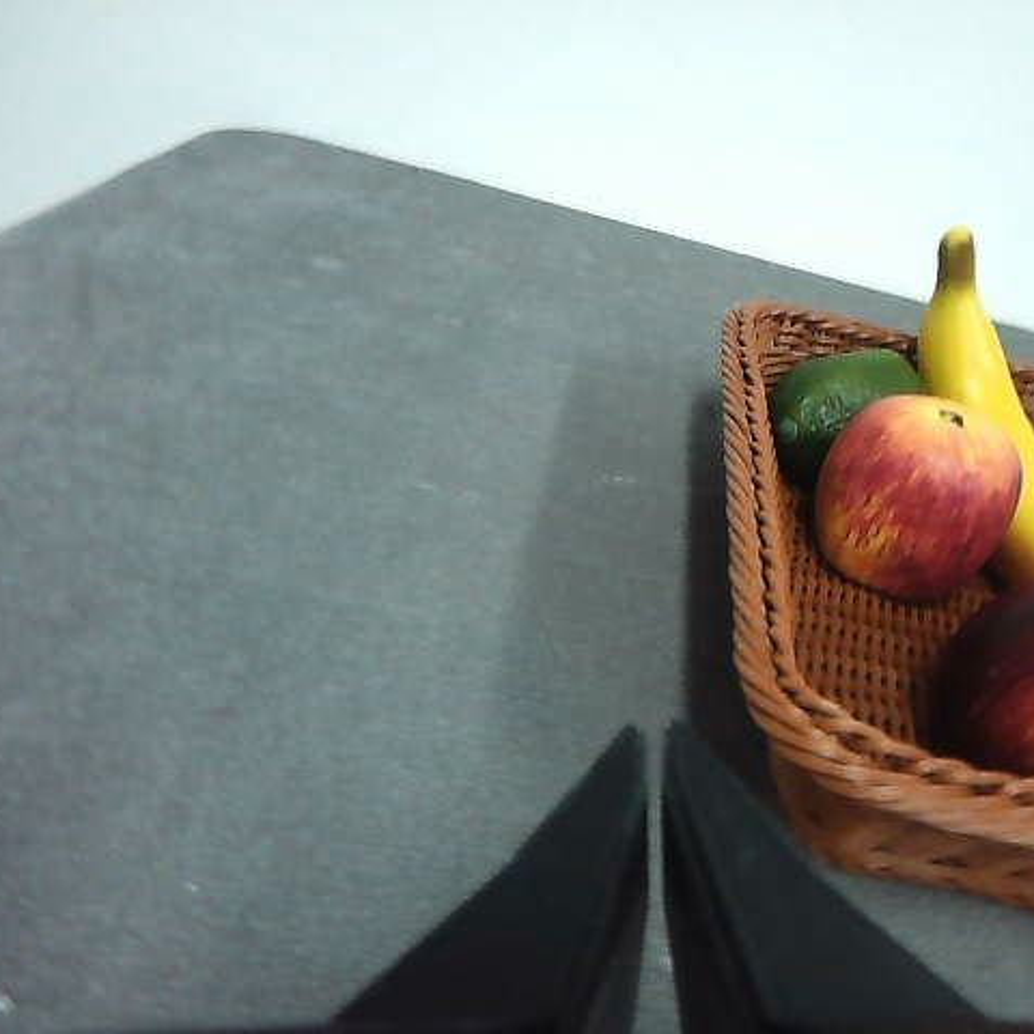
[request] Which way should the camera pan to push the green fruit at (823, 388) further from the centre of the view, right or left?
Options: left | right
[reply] left
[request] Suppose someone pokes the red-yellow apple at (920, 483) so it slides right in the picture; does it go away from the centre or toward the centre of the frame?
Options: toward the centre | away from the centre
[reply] away from the centre
